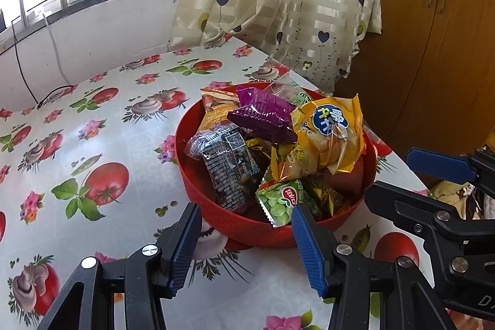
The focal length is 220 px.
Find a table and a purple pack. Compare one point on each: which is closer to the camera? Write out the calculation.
Table: pixel (72, 143), depth ~ 27.3 cm
Purple pack: pixel (261, 116), depth ~ 16.9 cm
Depths: 16.9 < 27.3
Answer: purple pack
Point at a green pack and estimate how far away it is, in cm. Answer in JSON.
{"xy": [282, 202], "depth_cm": 15.9}
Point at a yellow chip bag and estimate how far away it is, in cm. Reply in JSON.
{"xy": [331, 136], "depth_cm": 17.9}
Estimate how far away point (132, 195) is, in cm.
21.9
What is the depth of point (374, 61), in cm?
76.3
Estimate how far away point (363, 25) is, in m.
0.677
